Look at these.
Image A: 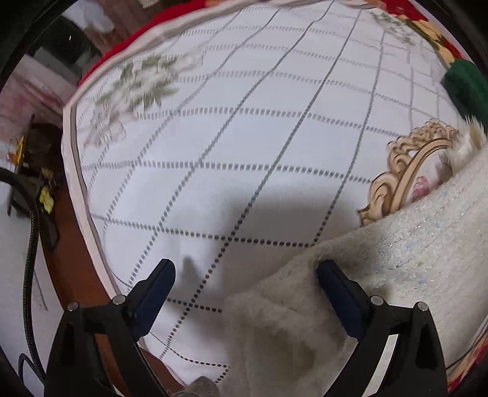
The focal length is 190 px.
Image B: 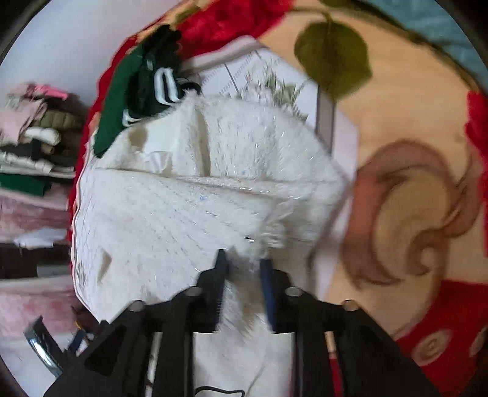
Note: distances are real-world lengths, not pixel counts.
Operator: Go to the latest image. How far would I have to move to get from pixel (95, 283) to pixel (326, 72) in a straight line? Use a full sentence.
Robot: Pixel (326, 72) lies at a distance from pixel (95, 283) of about 568 millimetres.
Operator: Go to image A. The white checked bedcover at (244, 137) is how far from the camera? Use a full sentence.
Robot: The white checked bedcover at (244, 137) appears at a camera distance of 148 millimetres.
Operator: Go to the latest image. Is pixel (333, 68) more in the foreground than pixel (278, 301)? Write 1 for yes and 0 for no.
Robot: 0
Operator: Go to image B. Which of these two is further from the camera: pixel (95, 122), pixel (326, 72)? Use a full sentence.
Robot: Comparing pixel (326, 72) and pixel (95, 122), the more distant object is pixel (95, 122).
